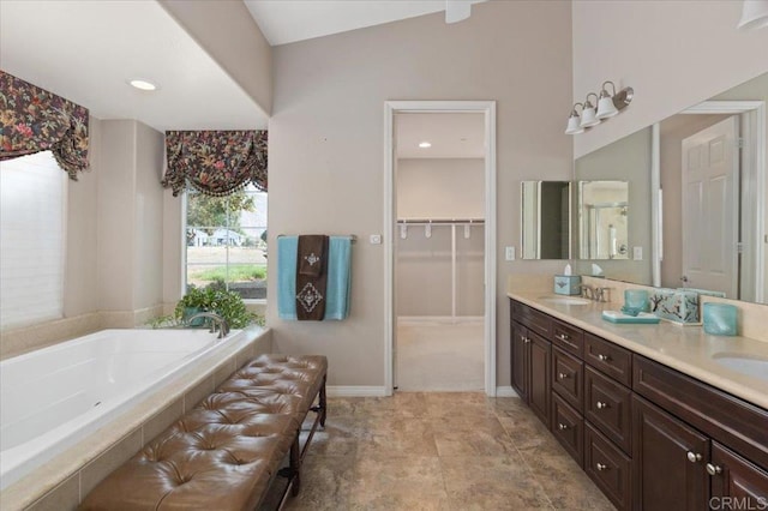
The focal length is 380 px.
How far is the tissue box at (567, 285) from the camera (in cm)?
293.6
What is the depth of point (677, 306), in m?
1.864
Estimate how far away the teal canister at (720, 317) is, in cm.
162.1
